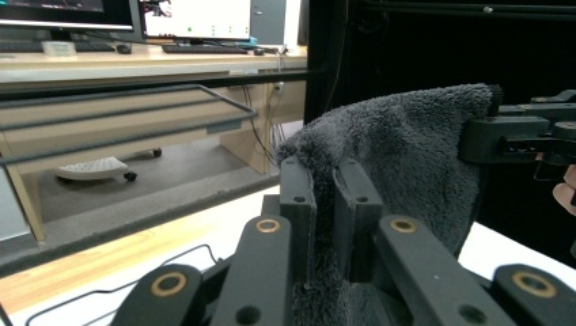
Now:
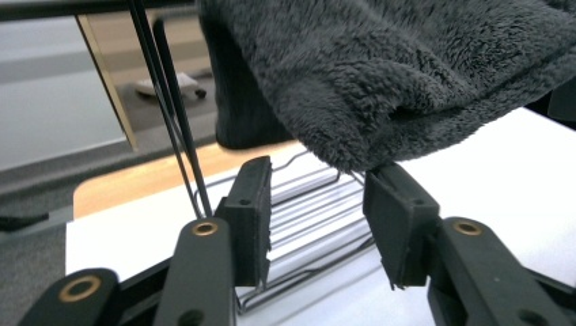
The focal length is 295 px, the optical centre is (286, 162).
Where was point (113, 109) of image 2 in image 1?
[16, 200]
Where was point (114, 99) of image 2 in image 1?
[20, 191]
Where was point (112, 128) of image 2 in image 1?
[11, 222]
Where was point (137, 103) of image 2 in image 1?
[55, 190]
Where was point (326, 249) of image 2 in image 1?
out of view
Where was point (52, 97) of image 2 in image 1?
out of view
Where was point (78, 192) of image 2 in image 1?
out of view
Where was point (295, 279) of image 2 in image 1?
out of view
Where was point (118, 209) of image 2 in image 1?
out of view
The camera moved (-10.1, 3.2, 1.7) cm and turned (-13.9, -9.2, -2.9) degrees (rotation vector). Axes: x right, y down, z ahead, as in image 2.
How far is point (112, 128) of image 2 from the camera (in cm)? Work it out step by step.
Same point in image 1: (11, 222)
Lens distortion: small
Corrected for the turn = (11, 222) rotated by (13.9, 9.2, 2.9) degrees = (91, 136)
Parallax in x = 91 − 112 = -21 px
Pixels from centre = 91 − 286 = -195 px
Depth = (focal length × move right − pixels from centre × move ahead) ÷ parallax = (295 × (-10.1) − (-195) × 1.7) ÷ (-21) = (-2979.5 − (-331.5)) ÷ (-21) = -2648 ÷ (-21) = 126.1 cm
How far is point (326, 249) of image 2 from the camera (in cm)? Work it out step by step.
Same point in image 1: out of view, so can't triangulate
Depth ≈ 33.2 cm
